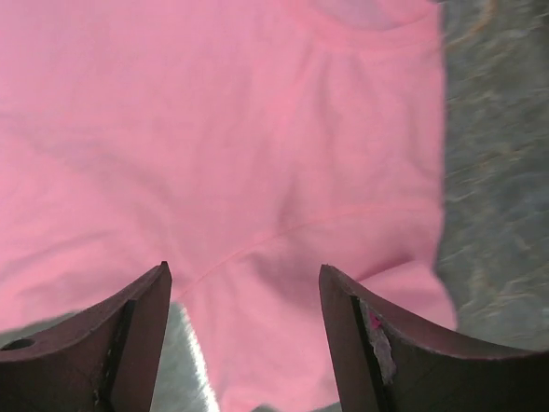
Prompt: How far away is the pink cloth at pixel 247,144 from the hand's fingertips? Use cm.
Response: The separation between the fingertips and the pink cloth at pixel 247,144 measures 16.1 centimeters.

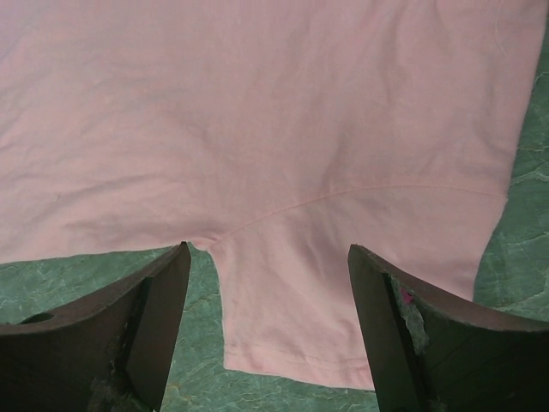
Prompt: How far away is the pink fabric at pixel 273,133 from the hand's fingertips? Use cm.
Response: The separation between the fingertips and the pink fabric at pixel 273,133 measures 12.4 centimeters.

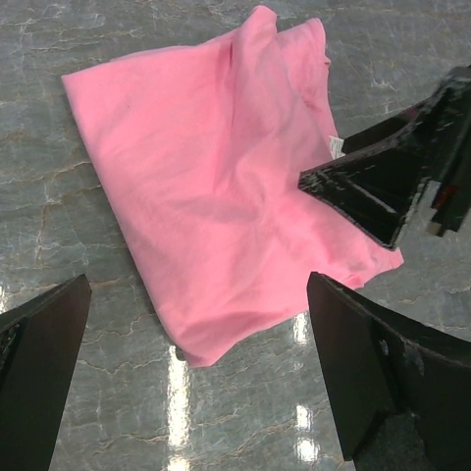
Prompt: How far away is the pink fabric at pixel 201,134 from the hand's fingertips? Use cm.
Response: The separation between the fingertips and the pink fabric at pixel 201,134 measures 18.2 centimeters.

